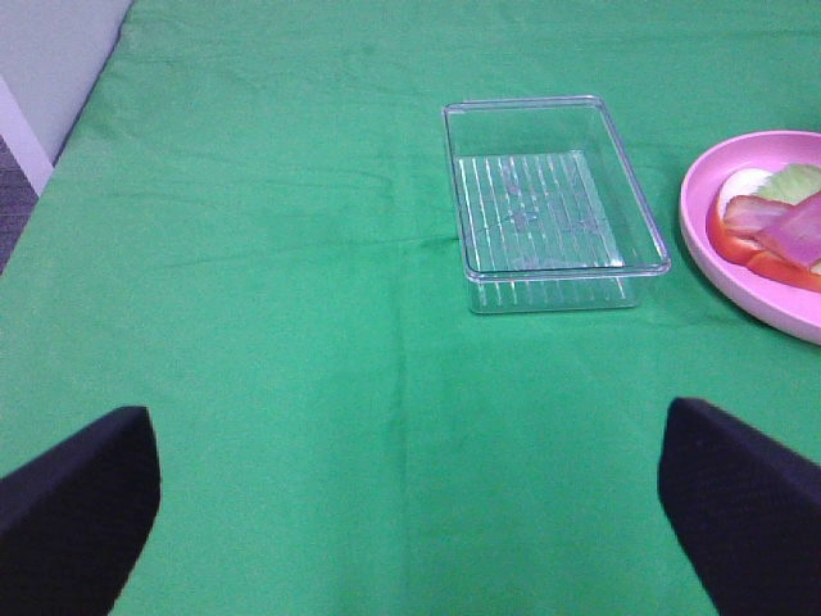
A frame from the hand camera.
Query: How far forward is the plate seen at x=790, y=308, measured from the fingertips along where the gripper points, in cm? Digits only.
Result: 30
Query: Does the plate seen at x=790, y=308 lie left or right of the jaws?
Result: right
